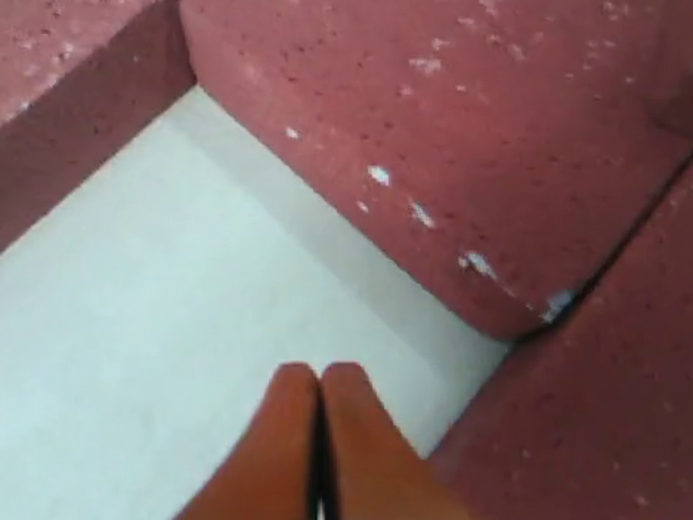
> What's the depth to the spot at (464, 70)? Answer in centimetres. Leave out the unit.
17.8
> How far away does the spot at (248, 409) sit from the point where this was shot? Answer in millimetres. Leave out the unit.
205
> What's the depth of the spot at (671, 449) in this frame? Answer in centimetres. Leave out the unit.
16.1
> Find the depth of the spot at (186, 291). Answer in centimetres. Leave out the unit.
21.2
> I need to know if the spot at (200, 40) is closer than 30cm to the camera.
yes
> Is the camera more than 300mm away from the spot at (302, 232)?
no
